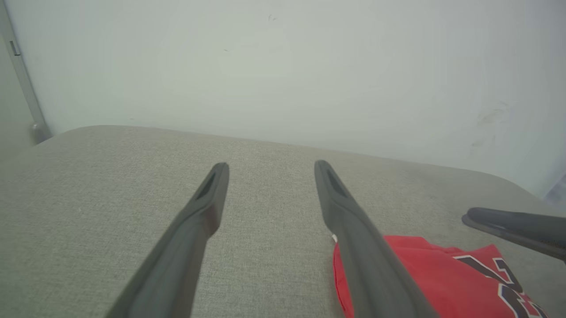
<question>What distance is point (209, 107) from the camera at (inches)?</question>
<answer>25.4 in</answer>
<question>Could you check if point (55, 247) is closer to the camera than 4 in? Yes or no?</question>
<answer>no</answer>
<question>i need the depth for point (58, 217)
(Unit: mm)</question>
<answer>237 mm</answer>
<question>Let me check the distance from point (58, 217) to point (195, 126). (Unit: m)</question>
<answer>0.463 m</answer>
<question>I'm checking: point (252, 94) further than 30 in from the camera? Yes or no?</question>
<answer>no</answer>
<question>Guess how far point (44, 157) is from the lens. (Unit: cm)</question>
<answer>33.0 cm</answer>
